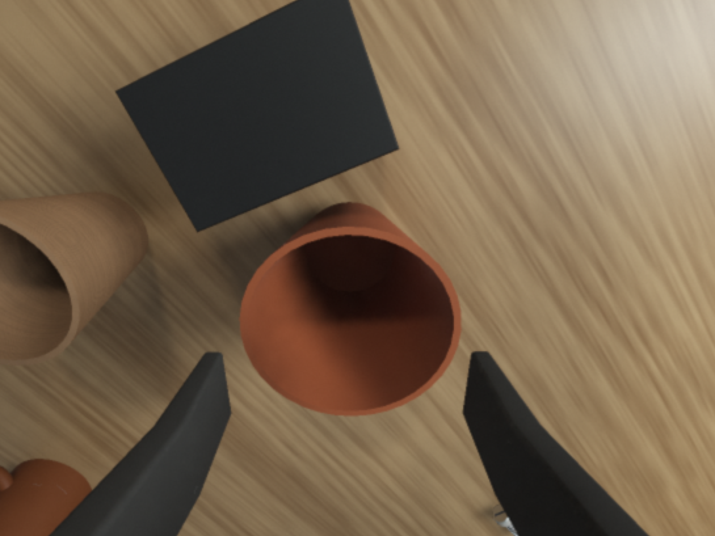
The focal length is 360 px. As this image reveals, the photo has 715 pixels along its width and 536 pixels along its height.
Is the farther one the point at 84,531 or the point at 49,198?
the point at 49,198

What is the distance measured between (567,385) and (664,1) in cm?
23.9

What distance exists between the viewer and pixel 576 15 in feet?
0.591

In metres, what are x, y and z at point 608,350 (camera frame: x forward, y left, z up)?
(0.264, -0.176, -0.058)

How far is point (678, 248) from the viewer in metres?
0.234

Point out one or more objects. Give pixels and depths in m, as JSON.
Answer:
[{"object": "bolt", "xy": [503, 520], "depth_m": 0.316}, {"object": "cup", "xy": [350, 315], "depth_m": 0.216}, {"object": "box", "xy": [264, 109], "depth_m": 0.125}, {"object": "mug", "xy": [4, 514], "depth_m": 0.259}]

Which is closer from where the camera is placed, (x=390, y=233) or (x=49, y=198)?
(x=390, y=233)

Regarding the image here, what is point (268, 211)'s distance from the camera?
0.217 m

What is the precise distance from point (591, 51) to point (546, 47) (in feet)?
0.076

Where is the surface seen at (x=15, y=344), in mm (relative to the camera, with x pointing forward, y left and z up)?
(169, 166, -37)

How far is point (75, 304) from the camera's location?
0.493 feet

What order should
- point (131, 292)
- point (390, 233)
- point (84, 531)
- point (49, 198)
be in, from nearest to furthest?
1. point (84, 531)
2. point (390, 233)
3. point (49, 198)
4. point (131, 292)

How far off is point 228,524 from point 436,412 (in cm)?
22.4

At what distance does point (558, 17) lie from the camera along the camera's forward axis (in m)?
0.180

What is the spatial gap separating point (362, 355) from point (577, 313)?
0.160 m

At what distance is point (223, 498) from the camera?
32.2cm

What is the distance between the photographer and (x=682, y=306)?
0.822 feet

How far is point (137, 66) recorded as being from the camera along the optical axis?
0.600 ft
